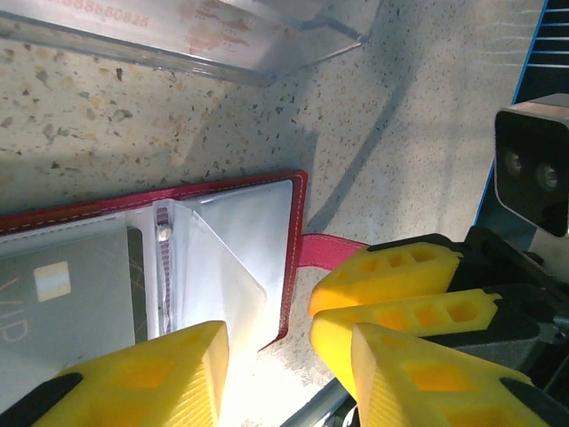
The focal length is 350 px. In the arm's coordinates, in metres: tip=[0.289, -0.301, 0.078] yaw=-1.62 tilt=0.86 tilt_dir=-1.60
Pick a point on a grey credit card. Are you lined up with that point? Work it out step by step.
Grey credit card: at (68, 295)
Spot straight below the gripper: (172, 261)
Gap right in the image ≈ -0.034 m
Gap up in the image ≈ 0.005 m (as if seen from straight overhead; perspective puts the point's pixel below the landing spot)
Image right, in the arm's axes = (cos(yaw), sin(yaw)) = (cos(-1.62), sin(-1.62)) = (-0.049, -0.999)
Image up, in the arm's axes = (-sin(yaw), cos(yaw)) = (0.999, -0.049)
Move = gap right × image right + gap up × image up = -0.034 × (-0.049, -0.999) + 0.005 × (0.999, -0.049) = (0.007, 0.034) m
New position = tip + move = (0.289, -0.301) + (0.007, 0.034) = (0.296, -0.267) m
Length of the move = √(0.007² + 0.034²) = 0.035 m
Lined up (within 0.02 m)? 0.035 ≥ 0.02, so no
